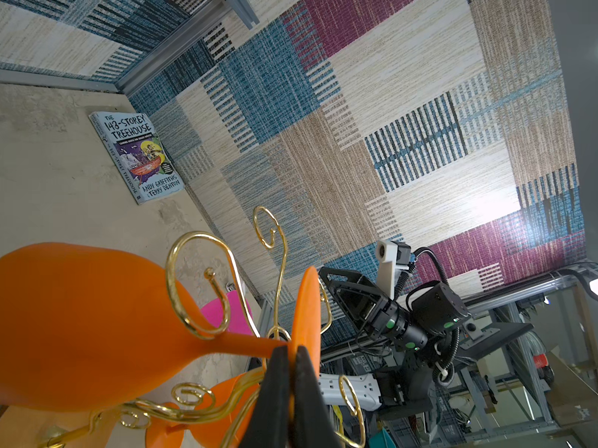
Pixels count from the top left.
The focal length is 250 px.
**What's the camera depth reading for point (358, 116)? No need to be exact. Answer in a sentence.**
Looking through the camera, point (358, 116) is about 65 cm away.

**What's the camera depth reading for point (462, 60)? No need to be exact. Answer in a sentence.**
Looking through the camera, point (462, 60) is about 58 cm away.

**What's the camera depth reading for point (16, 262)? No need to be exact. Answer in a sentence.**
Looking through the camera, point (16, 262) is about 13 cm away.

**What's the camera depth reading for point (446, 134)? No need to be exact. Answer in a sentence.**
Looking through the camera, point (446, 134) is about 64 cm away.

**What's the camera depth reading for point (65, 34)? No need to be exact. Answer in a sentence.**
Looking through the camera, point (65, 34) is about 42 cm away.

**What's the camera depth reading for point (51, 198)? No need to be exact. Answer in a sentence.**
Looking through the camera, point (51, 198) is about 38 cm away.

